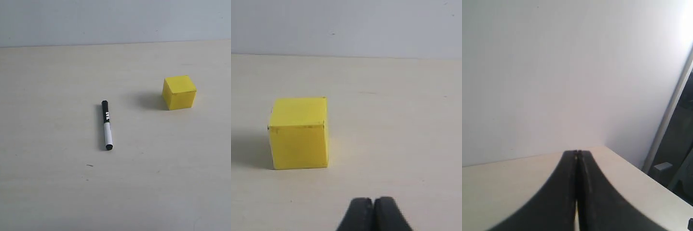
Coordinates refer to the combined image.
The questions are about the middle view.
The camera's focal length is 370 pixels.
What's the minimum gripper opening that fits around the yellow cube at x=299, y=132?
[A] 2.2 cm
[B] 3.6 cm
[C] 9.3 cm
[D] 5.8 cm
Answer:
[D]
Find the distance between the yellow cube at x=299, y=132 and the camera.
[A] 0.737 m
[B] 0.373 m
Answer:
[B]
